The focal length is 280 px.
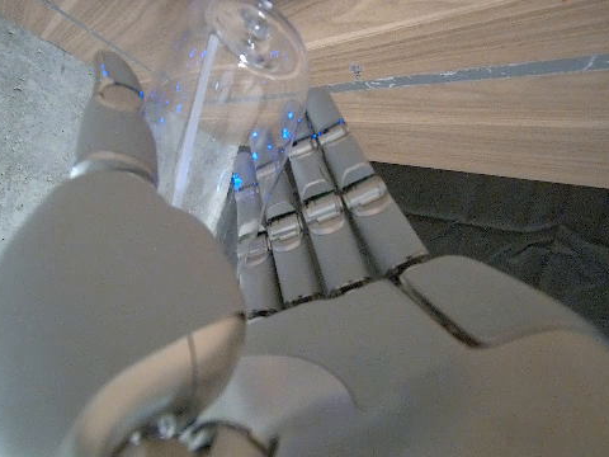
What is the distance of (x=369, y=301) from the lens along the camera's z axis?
0.075 metres

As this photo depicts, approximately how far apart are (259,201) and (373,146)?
0.474 m

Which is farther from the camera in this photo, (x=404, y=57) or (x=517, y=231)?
(x=517, y=231)

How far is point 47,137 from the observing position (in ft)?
1.889

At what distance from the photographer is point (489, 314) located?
0.216ft

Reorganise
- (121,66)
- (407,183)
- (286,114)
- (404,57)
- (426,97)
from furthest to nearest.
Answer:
(407,183)
(426,97)
(404,57)
(286,114)
(121,66)

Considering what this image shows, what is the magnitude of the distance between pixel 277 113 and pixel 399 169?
0.533 meters

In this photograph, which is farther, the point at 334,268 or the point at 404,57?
the point at 404,57

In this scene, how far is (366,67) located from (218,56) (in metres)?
0.269

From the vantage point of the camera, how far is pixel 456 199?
0.541m

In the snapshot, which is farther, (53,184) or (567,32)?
(53,184)

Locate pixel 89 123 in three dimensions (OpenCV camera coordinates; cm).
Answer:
(-6.2, -2.8, 7.3)

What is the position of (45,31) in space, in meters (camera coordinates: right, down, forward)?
(-0.519, -0.364, 0.501)

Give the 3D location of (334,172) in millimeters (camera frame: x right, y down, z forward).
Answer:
(11, -21, 119)

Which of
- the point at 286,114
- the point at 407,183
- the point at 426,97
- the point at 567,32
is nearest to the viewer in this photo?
the point at 286,114

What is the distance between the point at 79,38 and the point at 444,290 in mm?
714

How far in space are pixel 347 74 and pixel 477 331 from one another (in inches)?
13.76

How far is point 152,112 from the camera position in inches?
4.04

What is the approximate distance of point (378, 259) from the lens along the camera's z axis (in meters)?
0.098

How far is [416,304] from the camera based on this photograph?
0.074 metres

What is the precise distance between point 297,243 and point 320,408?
6.5cm

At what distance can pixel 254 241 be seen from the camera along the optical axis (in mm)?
119

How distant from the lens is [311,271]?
108 mm
